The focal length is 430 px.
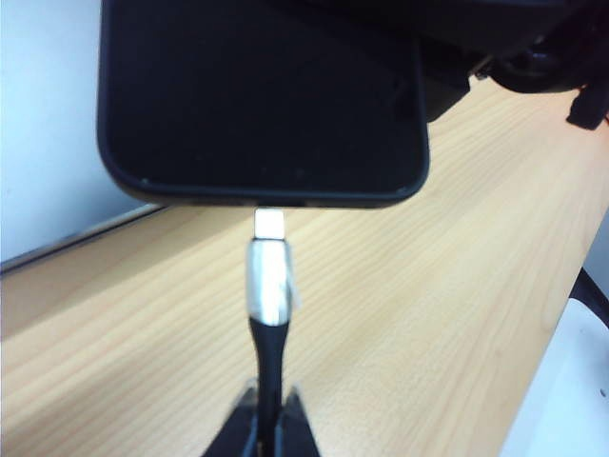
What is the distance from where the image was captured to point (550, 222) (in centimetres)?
40.8

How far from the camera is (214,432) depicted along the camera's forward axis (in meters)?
0.163

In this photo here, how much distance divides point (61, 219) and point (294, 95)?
0.100 m

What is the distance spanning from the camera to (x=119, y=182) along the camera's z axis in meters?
0.089

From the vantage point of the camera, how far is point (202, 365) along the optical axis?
0.566ft

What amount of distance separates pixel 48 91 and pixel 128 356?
108mm

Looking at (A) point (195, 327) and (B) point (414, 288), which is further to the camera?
(B) point (414, 288)

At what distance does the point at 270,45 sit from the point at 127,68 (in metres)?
0.033

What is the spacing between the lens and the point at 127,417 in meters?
0.151

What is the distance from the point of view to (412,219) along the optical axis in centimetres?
29.5

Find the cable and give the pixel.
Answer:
(267, 366)

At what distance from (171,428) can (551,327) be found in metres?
0.283

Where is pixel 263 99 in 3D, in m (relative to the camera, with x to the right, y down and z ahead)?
(-0.012, -0.030, 0.101)

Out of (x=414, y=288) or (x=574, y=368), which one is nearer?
(x=414, y=288)

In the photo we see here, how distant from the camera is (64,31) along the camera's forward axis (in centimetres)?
18.9

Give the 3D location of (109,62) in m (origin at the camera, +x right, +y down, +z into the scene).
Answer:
(-0.044, -0.036, 0.093)

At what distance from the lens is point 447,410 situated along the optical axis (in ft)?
0.755

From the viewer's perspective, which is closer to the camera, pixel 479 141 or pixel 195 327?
pixel 195 327
